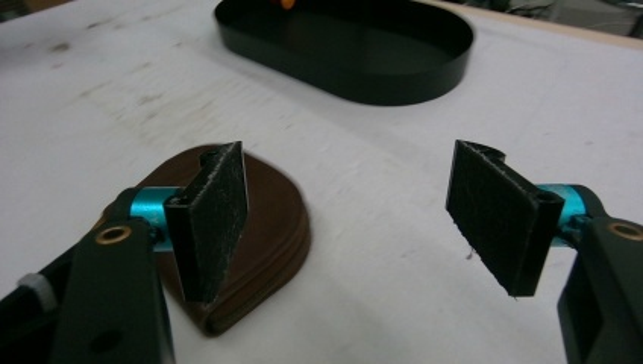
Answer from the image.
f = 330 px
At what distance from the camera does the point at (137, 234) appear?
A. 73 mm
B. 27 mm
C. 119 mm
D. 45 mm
A
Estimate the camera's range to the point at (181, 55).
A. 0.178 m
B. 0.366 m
B
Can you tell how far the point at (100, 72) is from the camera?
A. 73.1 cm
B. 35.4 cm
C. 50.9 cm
B
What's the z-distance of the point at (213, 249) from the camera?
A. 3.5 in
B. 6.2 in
A
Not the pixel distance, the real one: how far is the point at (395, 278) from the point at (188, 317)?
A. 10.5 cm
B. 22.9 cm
A
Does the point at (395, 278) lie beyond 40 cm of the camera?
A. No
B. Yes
A
